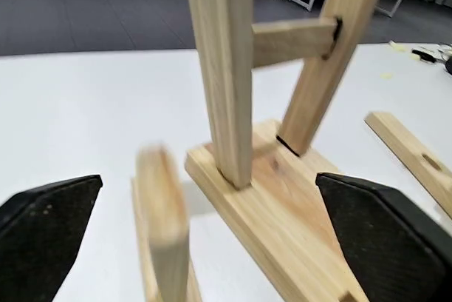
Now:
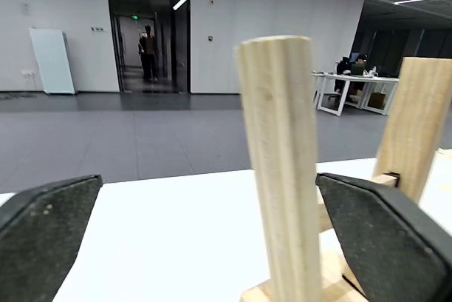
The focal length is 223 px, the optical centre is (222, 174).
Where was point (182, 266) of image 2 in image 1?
[130, 137]
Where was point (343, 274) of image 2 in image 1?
[279, 140]
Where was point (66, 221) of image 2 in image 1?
on the gripper
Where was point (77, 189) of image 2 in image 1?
on the gripper
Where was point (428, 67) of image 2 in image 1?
out of view
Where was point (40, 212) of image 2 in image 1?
on the gripper
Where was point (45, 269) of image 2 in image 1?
on the gripper
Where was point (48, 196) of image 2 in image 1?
on the gripper
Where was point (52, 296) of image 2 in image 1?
on the gripper
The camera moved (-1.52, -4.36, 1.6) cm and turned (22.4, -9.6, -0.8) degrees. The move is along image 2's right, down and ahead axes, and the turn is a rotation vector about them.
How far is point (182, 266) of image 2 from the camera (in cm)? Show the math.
Same point in image 1: (130, 137)
Lens distortion: small
With the camera's turn undone = (130, 137) rotated by (-22.4, 9.6, 0.8) degrees = (171, 224)
Parallax in y = 224 − 266 = -42 px
Pixels from centre = 224 − 174 = 50 px
Depth = (focal length × move down − pixels from centre × move ahead) / parallax = (223 × (-4.36) − 50 × 1.6) / (-42) = (-972.28 − 80) / (-42) = -1052.28 / (-42) = 25.1 cm
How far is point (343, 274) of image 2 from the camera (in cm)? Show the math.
Same point in image 1: (279, 140)
Lens distortion: small
With the camera's turn undone = (279, 140) rotated by (-22.4, 9.6, 0.8) degrees = (323, 230)
Parallax in y = 230 − 274 = -44 px
Pixels from centre = 230 − 174 = 56 px
Depth = (focal length × move down − pixels from centre × move ahead) / parallax = (223 × (-4.36) − 56 × 1.6) / (-44) = (-972.28 − 89.6) / (-44) = -1061.88 / (-44) = 24.1 cm
